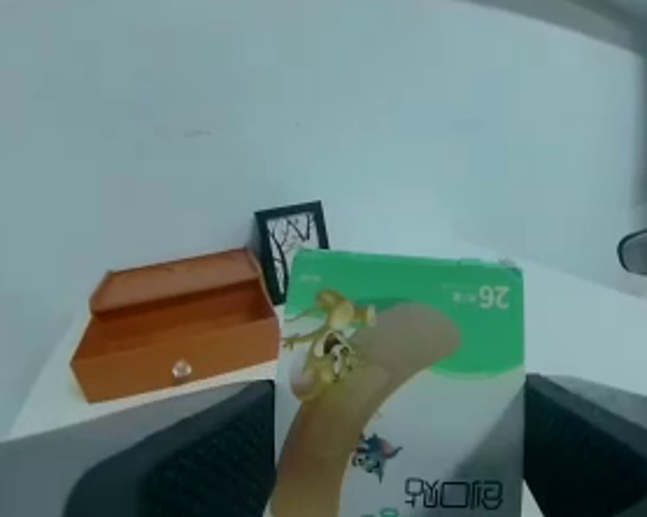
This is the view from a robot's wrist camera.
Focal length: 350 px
Given 2 inches, is the package seen at (403,422) nearer the camera than that? Not visible? Then just say "none". No
Point to any box. Not visible? Then just say "none". (175,329)
